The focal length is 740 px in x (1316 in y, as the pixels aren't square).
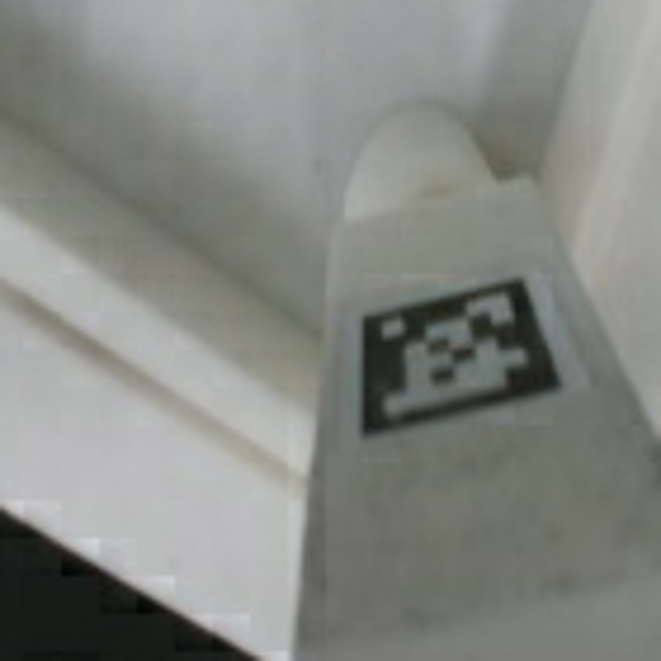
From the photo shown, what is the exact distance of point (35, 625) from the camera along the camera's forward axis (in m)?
0.171

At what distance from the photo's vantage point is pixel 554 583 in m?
0.052

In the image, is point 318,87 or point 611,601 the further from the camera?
point 318,87

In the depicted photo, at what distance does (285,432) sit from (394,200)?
0.098 feet

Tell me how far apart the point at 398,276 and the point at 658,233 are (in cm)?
5.6

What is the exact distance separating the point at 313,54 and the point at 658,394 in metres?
0.074

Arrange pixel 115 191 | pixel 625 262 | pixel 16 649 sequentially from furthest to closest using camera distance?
1. pixel 16 649
2. pixel 115 191
3. pixel 625 262

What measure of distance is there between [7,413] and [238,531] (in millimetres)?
39

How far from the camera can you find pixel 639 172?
12.3cm

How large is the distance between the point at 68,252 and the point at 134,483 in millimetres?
25

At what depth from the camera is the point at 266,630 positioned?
0.453 ft

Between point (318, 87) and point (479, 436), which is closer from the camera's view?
point (479, 436)

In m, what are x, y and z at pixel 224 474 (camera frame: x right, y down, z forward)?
(-0.018, 0.014, 0.133)

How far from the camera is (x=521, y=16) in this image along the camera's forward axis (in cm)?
14.3

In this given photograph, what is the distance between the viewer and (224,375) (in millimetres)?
131

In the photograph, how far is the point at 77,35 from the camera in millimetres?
144

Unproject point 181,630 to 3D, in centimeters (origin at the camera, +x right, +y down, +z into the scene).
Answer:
(-3.3, 3.8, 17.2)

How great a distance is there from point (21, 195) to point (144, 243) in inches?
0.84

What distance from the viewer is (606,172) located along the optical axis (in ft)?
0.404

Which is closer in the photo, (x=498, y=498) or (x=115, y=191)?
(x=498, y=498)

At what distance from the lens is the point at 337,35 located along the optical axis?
14.4 centimetres

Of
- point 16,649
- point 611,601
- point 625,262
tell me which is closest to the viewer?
point 611,601

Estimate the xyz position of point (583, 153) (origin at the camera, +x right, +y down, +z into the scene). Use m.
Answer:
(0.045, -0.018, 0.129)
